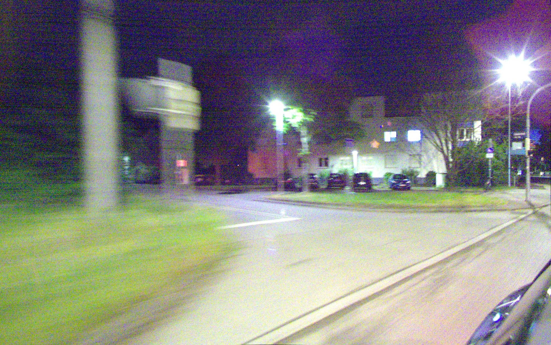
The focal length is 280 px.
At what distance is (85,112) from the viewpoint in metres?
15.6

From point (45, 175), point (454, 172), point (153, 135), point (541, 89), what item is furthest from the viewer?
point (153, 135)

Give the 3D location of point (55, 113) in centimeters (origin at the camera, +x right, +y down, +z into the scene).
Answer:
(-746, -182, 981)

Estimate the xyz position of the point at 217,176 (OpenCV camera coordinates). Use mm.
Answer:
(-6359, 770, 33279)

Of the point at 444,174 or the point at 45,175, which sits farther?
the point at 444,174

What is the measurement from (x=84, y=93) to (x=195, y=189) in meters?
15.1

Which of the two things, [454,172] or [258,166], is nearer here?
[454,172]

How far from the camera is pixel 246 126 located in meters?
32.8

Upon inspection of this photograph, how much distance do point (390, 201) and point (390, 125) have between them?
82.6 feet

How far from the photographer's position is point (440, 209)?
11.8m

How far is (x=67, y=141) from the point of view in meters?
10.3

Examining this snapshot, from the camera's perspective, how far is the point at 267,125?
129 ft

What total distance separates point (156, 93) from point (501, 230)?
29.6ft

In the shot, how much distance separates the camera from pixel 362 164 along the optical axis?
36531 millimetres

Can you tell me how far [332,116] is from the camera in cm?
1874

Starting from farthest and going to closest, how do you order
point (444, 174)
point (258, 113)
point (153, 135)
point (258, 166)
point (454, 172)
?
point (153, 135) → point (258, 166) → point (258, 113) → point (444, 174) → point (454, 172)

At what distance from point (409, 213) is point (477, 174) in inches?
697

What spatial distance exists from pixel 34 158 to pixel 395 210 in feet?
44.0

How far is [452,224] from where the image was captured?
8.19 metres

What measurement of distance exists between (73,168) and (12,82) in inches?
119

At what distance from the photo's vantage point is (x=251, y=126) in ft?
106

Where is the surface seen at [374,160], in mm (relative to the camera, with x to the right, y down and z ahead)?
(13007, -1033, 36281)

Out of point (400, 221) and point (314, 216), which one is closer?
point (400, 221)
